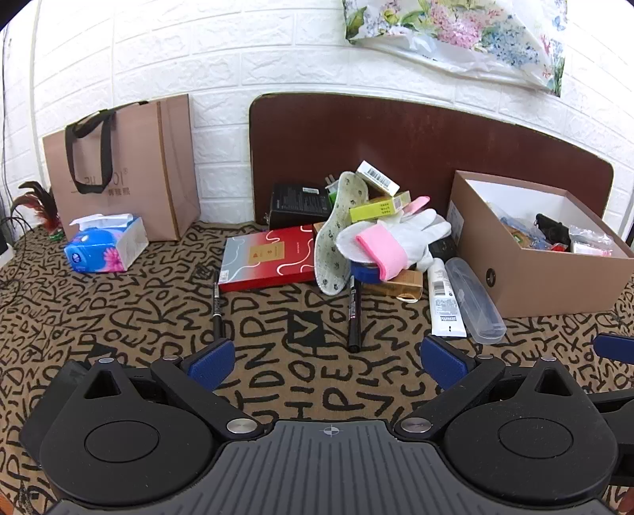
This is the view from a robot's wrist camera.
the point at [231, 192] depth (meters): 0.563
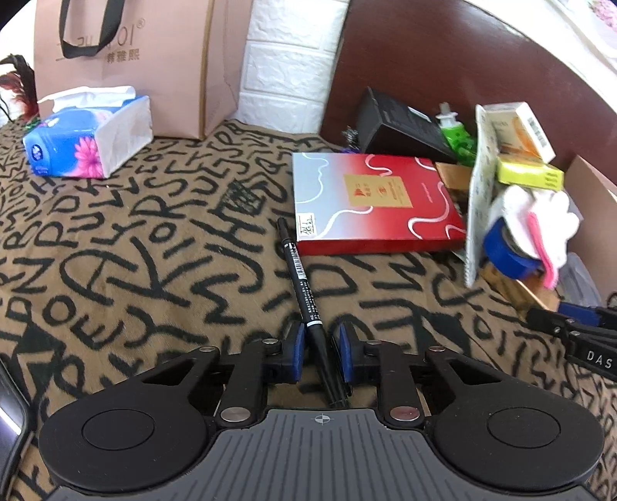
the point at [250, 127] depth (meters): 0.345
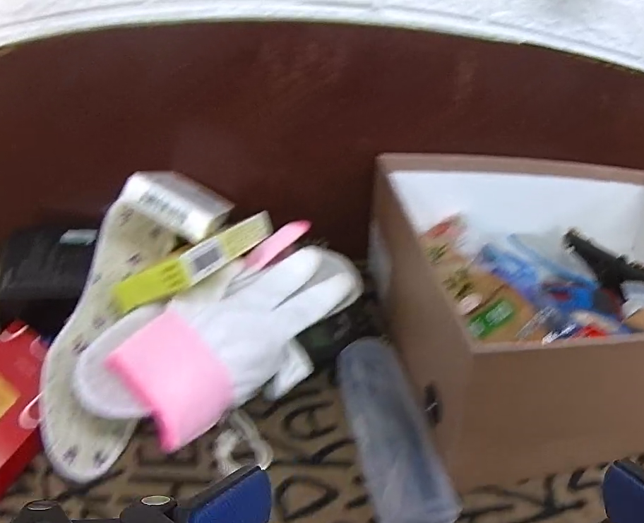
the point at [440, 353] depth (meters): 0.281
